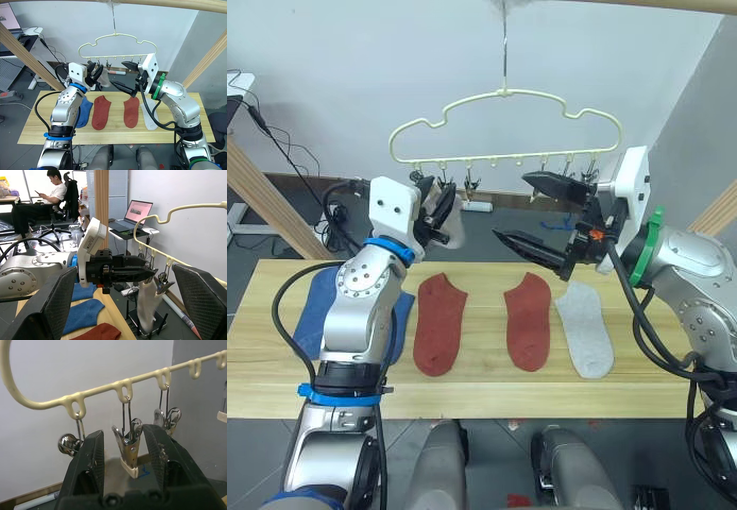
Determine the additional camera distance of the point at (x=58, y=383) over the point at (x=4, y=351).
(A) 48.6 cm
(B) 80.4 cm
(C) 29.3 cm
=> A
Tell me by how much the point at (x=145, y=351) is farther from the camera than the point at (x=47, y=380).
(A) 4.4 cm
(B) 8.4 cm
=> B
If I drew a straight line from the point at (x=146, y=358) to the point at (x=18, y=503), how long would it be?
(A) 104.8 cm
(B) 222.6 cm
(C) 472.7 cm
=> A
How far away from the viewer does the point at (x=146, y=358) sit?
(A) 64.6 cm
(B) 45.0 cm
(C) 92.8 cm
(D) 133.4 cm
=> A
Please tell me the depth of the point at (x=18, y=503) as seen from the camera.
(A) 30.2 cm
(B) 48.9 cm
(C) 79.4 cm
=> C
